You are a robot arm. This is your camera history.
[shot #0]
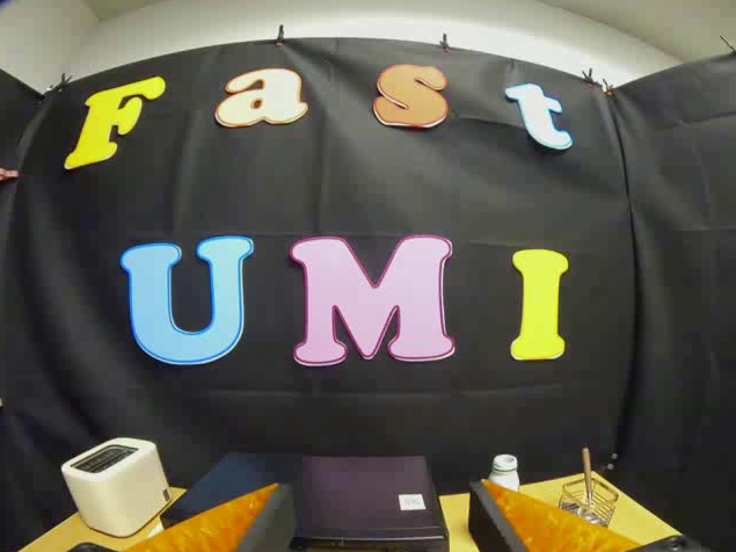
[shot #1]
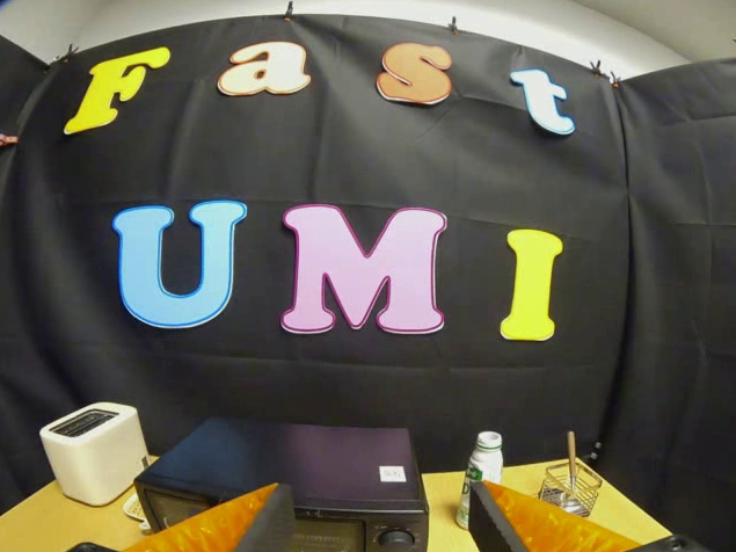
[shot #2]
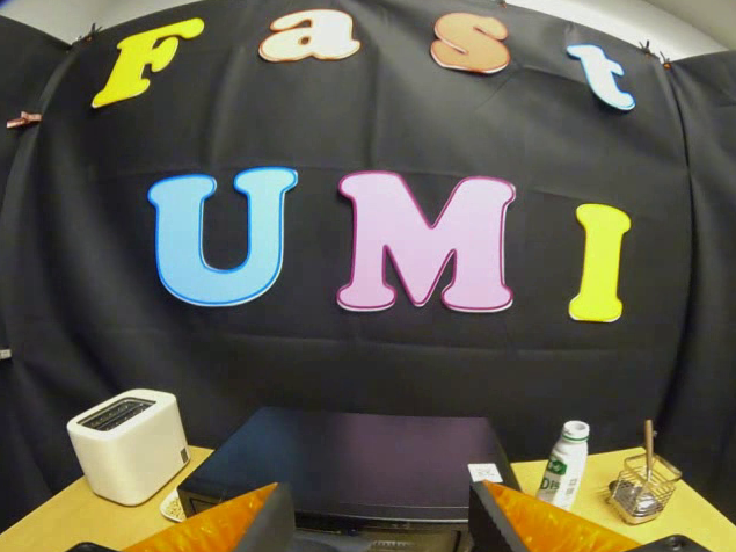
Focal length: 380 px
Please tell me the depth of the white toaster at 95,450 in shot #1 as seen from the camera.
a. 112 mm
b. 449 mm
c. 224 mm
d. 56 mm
b.
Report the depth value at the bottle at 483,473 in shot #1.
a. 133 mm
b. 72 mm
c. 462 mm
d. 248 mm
c.
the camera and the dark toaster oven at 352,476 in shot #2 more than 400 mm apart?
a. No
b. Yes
a.
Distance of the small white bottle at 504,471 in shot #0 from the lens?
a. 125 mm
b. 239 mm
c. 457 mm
c.
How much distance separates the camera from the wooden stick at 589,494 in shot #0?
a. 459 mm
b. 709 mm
a.
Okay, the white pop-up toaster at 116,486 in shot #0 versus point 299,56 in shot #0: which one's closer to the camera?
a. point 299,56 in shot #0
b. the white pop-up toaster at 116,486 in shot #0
b.
